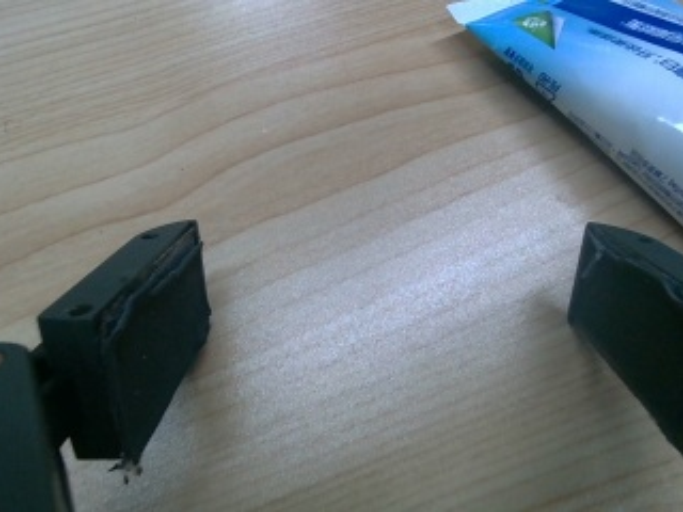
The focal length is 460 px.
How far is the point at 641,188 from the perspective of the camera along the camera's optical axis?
116mm

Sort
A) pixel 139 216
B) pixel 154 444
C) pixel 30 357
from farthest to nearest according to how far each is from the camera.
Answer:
pixel 139 216
pixel 154 444
pixel 30 357

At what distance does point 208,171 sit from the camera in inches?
4.72

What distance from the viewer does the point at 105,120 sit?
0.127 m

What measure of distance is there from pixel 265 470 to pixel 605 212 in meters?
0.099

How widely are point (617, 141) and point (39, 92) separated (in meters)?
0.152

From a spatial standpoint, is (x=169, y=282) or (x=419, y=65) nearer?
(x=169, y=282)

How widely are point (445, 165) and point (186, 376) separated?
8.0cm

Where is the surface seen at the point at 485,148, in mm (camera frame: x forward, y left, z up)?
(121, -38, 29)

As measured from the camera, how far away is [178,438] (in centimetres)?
9.4

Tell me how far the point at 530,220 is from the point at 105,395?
0.097 meters

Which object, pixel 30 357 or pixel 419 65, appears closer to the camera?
pixel 30 357

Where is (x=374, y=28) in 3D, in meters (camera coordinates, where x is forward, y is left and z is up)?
(0.140, -0.010, 0.069)

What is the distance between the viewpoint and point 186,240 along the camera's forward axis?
8.8 cm

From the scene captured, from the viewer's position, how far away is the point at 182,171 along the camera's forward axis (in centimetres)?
12.0

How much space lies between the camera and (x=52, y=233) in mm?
113

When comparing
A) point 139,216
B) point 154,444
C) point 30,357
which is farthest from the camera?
point 139,216

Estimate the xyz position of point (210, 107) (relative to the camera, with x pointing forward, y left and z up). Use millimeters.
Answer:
(128, 36, 41)

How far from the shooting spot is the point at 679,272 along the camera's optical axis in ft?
0.210

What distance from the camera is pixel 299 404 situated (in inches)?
3.79

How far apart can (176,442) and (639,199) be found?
122 mm

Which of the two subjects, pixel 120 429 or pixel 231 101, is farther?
pixel 231 101

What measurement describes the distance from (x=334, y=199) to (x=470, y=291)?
4.0 cm
